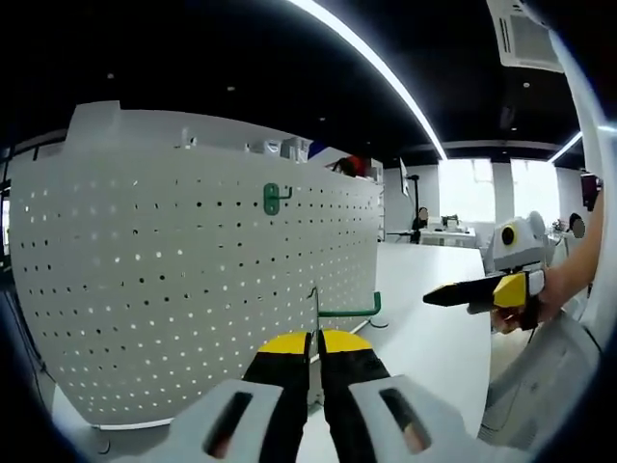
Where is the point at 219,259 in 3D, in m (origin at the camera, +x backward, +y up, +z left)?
(-0.229, -0.030, 0.111)

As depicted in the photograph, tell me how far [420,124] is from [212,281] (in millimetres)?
4001

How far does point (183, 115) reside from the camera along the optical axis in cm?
200.7

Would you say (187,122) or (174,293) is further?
(187,122)

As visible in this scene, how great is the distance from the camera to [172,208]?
7.22 inches

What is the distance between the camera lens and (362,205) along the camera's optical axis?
1.482ft

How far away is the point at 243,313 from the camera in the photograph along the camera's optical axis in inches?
9.98

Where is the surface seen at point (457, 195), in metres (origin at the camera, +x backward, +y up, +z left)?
(-4.342, 1.068, -3.906)

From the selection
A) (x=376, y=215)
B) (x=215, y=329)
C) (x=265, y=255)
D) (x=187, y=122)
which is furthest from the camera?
(x=187, y=122)

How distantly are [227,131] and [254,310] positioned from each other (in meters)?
2.99

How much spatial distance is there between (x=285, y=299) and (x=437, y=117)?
4.37 meters

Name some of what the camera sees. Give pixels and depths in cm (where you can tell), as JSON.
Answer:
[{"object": "green hook", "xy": [344, 313]}, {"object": "pegboard", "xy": [193, 289], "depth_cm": 20.5}]

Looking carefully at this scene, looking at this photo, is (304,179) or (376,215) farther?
(376,215)

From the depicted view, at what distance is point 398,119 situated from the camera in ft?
10.65

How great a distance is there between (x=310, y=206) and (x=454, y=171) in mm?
5860

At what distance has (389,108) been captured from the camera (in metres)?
2.91

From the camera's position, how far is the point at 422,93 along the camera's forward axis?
2.33m

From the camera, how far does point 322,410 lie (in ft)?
0.75
